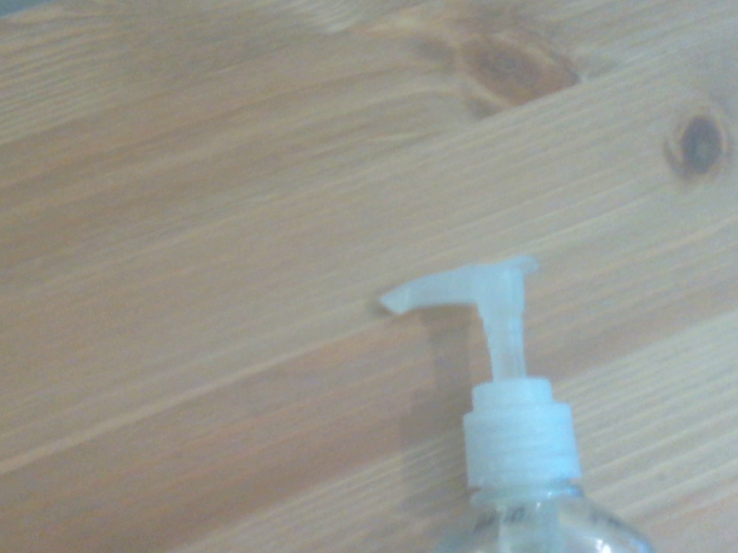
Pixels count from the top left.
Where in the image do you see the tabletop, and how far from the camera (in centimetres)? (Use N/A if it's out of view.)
186,208, 26 centimetres
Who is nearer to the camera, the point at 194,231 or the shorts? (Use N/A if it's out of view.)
N/A
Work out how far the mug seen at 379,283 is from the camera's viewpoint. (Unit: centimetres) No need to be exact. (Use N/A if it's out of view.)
N/A
